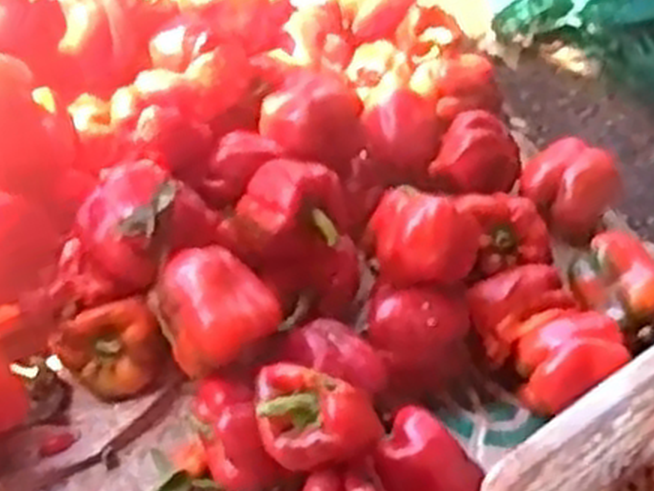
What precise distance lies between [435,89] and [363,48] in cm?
10.3

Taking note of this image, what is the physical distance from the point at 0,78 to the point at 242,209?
0.815ft

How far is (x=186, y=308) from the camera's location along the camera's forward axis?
2.873 feet

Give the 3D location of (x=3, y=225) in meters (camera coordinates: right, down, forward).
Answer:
(-0.281, -0.017, 0.896)

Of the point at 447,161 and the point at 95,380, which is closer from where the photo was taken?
the point at 95,380

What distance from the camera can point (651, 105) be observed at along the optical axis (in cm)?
133.0

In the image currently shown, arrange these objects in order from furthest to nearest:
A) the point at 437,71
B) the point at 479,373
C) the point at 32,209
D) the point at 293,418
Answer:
the point at 437,71 > the point at 479,373 > the point at 32,209 > the point at 293,418

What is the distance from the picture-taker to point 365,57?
4.014 feet

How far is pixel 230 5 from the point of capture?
1.086 m

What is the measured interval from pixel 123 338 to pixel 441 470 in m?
0.295

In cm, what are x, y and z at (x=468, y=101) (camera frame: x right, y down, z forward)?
(15.7, -16.1, 117.7)

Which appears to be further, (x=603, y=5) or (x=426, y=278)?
(x=603, y=5)

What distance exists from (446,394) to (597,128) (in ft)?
1.473

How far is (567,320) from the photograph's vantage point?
3.274 feet

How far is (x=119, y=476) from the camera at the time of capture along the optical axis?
3.020ft

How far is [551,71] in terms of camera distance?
134.7 cm

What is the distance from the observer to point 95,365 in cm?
95.0

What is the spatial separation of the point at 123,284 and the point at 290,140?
0.740 feet

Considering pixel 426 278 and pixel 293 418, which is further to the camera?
pixel 426 278

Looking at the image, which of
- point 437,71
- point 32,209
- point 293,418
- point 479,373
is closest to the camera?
point 293,418

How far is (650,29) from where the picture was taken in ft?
4.350

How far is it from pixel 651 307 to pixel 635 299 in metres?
0.017

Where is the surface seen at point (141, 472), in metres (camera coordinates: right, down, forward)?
(-0.163, 0.199, 0.927)
